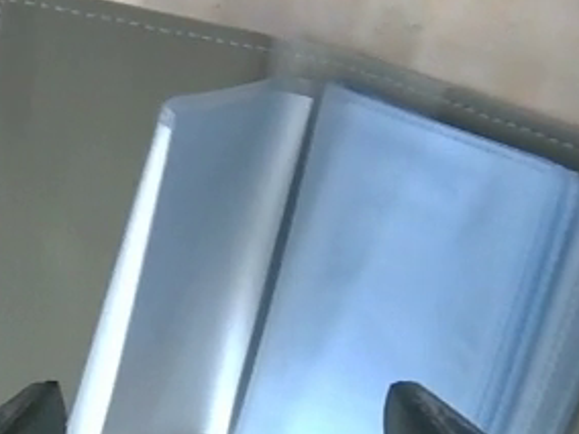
Q: How far does the spot at pixel 241,247 lie from the point of view of this shot? Roughly is fine. Tell me briefly.
A: About 196mm from the camera.
Q: The spot at pixel 508,37: less than 300mm from camera?
A: Yes
Q: Which object, the spot at pixel 386,56 or the spot at pixel 510,235, has more distance to the camera? Answer in a sentence.
A: That would be the spot at pixel 386,56.
Q: Give me the range from the camera to the spot at pixel 202,141. Roughly is fine. Tell me briefly.
A: Roughly 177mm.
Q: Could you work out the distance between the spot at pixel 510,235 and the spot at pixel 508,37? Roughly is fine. Tell me briefly.
A: Just about 40mm.
Q: Distance from the spot at pixel 202,141 to the spot at pixel 243,412? Roughly is fine. Tell me briefly.
A: About 68mm.
Q: How far off is the spot at pixel 363,92 from whoever took this picture? Roughly is fine. Tell me briefly.
A: 193mm, roughly.
